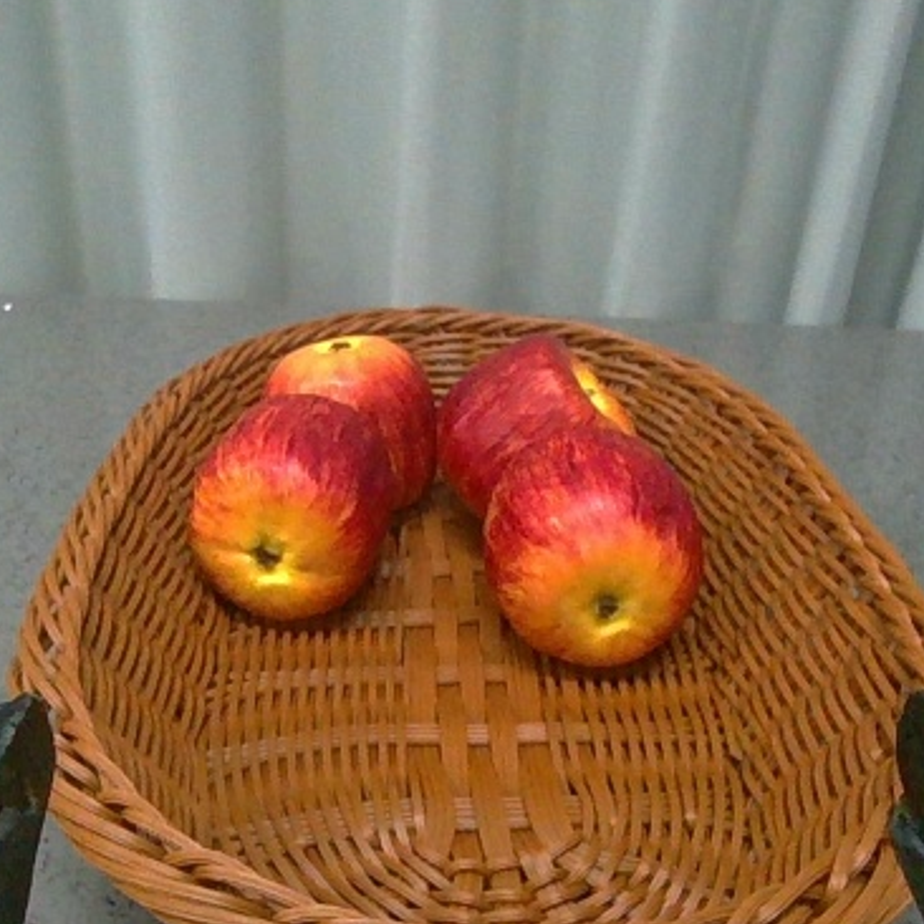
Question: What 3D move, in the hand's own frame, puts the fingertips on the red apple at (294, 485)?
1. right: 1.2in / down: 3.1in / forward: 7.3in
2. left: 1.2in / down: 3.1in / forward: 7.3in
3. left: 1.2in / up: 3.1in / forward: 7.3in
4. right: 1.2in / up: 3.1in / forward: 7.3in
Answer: 2

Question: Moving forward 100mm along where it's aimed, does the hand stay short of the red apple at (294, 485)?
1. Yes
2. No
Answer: 1

